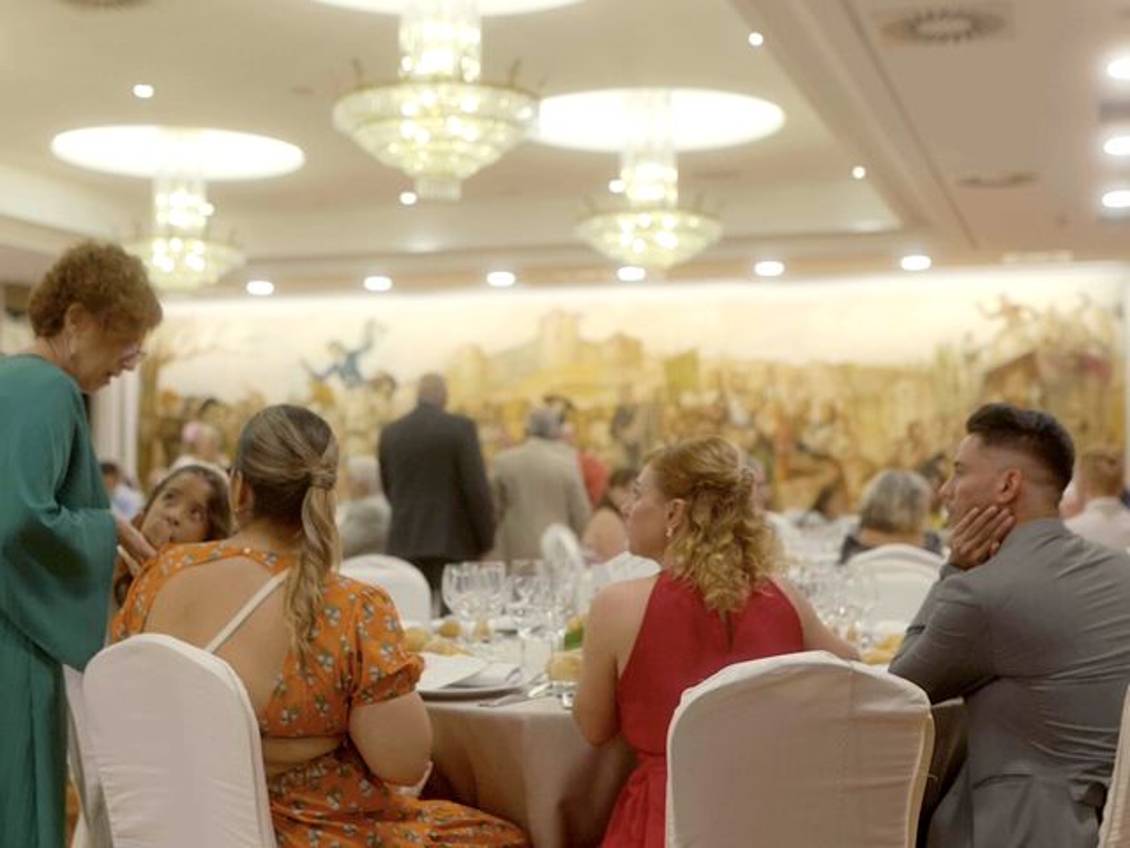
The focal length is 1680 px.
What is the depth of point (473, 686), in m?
4.14
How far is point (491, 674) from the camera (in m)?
4.36
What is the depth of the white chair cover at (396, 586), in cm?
707.0
